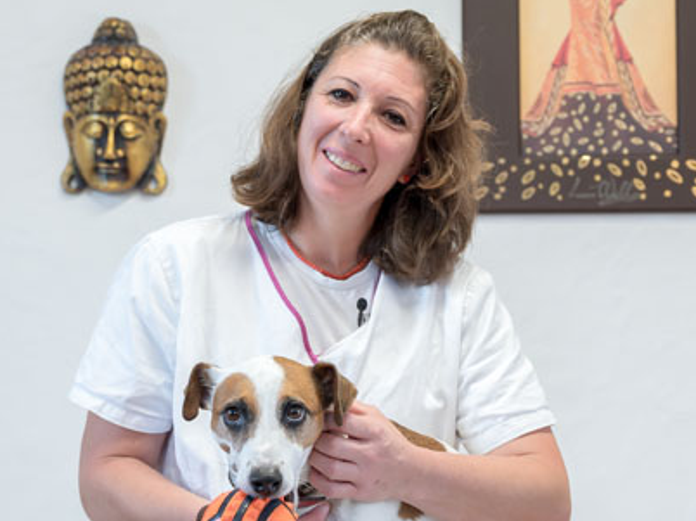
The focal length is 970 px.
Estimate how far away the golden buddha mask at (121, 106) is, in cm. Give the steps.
Opposite edges: (115, 17), (113, 194)
Actual size ≈ 35.6 cm
Size in the image = √((115 − 113)² + (194 − 17)²) = 177 px
Depth = focal length × actual size / size in the image = 970 × 35.6 / 177 = 195.1 cm
